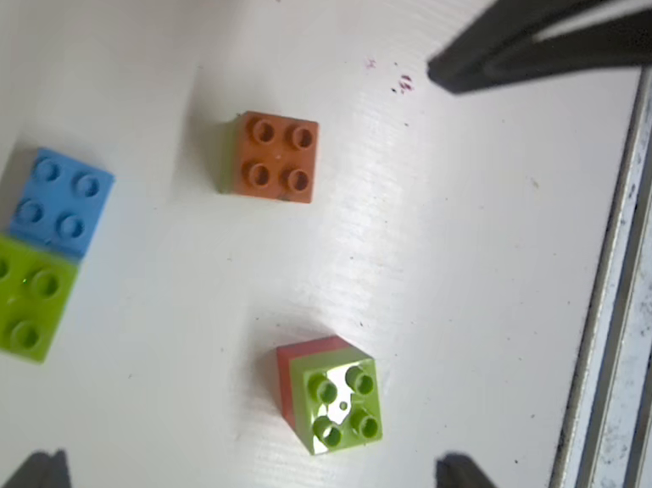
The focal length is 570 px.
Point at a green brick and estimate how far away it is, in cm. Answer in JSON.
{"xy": [13, 299], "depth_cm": 18.0}
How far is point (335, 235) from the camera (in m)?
0.269
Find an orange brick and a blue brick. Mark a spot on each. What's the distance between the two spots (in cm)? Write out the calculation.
Orange brick: at (274, 144), depth: about 24.3 cm
Blue brick: at (64, 193), depth: about 22.2 cm
Gap across the image: about 8.5 cm
Depth gap = 24.3 - 22.2 = 2.1 cm
Total distance = sqrt(gap across the image^2 + depth gap^2) = sqrt(8.5^2 + 2.1^2) = 8.8 cm
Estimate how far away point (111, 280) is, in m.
0.244
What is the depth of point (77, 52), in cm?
24.4
